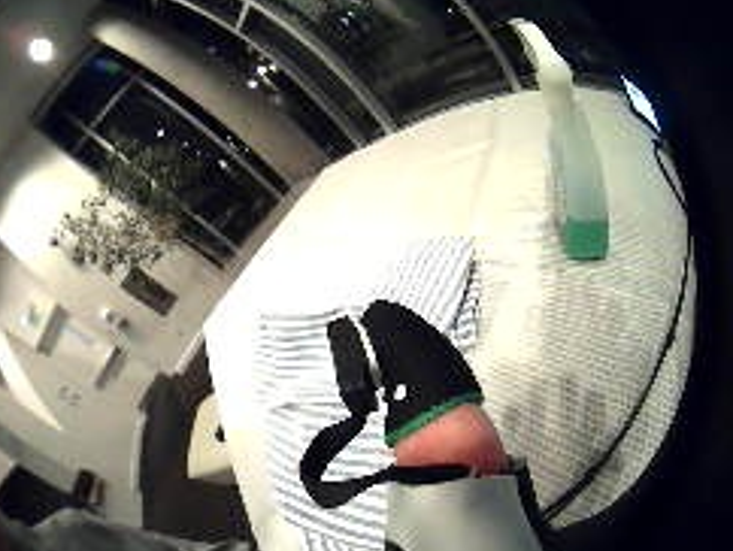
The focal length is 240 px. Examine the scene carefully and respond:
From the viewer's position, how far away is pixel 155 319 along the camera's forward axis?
2028 mm

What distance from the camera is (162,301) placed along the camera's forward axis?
2073 mm

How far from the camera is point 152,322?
1.997m

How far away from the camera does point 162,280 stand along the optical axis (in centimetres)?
206.3
